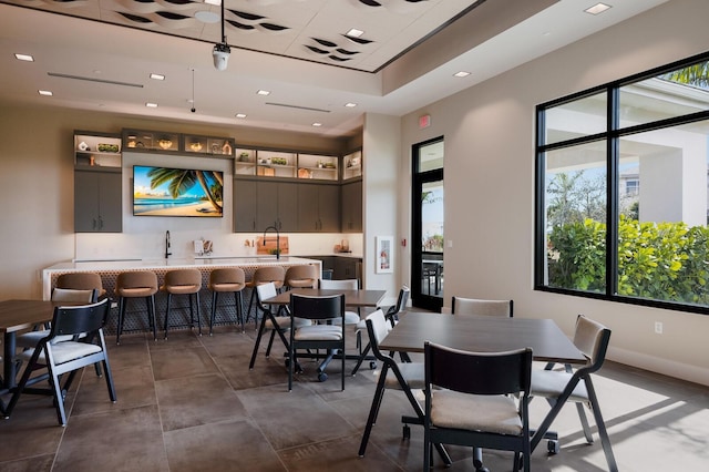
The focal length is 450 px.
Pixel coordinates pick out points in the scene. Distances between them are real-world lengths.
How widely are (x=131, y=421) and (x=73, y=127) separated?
22.4 feet

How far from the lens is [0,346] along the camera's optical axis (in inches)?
201

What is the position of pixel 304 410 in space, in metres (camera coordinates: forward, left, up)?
(3.45, 0.39, -1.35)

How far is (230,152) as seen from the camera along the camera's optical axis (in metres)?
9.09

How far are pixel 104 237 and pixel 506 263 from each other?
23.2 ft

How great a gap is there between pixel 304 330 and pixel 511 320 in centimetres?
186

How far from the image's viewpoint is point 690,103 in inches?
166

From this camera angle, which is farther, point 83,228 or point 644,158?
point 83,228

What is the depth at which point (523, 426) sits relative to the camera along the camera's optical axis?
6.63 feet

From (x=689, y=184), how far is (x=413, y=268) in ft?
15.3

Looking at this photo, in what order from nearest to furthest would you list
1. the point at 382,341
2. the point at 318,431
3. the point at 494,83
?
the point at 382,341 → the point at 318,431 → the point at 494,83

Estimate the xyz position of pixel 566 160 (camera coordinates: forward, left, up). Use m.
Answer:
(5.51, -2.63, 0.94)

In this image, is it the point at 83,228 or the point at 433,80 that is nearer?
the point at 433,80

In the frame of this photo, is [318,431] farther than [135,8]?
No

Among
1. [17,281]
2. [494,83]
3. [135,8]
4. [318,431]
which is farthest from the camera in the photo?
[17,281]

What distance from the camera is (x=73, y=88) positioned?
6.65 m

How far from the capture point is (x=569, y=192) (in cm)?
549

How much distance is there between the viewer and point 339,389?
3.90 meters

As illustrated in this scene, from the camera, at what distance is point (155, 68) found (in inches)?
231

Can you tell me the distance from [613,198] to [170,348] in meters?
5.35

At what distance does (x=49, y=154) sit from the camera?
7941mm

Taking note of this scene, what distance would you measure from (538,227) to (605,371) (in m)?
1.98

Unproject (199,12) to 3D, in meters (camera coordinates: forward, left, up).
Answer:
(4.39, 1.52, 2.20)
